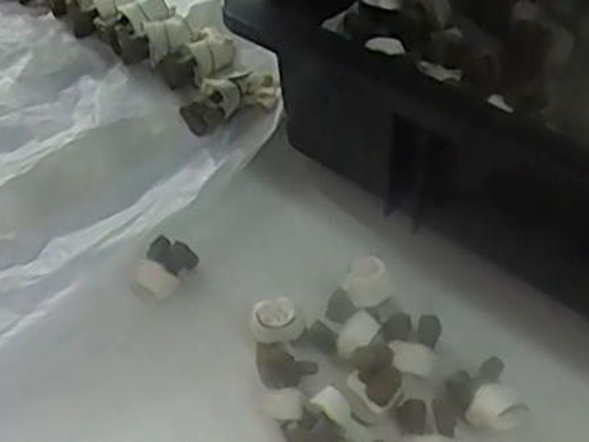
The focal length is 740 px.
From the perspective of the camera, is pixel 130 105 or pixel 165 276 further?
pixel 130 105

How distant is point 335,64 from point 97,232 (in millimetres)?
142

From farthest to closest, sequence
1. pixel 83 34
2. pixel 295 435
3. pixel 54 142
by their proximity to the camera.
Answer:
pixel 83 34, pixel 54 142, pixel 295 435

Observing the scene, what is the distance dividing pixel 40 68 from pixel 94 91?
36 mm

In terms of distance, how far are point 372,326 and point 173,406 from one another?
91 millimetres

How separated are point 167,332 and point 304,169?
0.119 m

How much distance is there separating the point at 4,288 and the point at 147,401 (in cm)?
8.5

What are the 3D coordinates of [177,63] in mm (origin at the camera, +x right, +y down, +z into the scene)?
(-62, -83, 391)

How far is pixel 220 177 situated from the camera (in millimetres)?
363

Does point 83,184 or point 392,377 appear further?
point 83,184

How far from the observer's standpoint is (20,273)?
0.337 m

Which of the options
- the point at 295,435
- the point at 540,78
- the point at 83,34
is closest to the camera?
the point at 295,435

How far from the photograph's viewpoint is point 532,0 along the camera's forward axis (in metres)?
0.356

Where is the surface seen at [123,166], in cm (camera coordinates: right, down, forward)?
(-8.4, -2.7, 36.6)

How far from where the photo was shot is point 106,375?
322 mm

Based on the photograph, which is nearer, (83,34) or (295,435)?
(295,435)

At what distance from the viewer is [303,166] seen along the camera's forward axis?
0.395 metres

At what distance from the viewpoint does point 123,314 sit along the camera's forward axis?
1.099 ft

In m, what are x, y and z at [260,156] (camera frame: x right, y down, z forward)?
(-0.017, -0.033, 0.376)

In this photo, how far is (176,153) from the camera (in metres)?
0.377

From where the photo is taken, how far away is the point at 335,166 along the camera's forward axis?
404 millimetres

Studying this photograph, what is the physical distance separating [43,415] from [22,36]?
0.703ft

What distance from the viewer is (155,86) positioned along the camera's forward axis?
399 mm
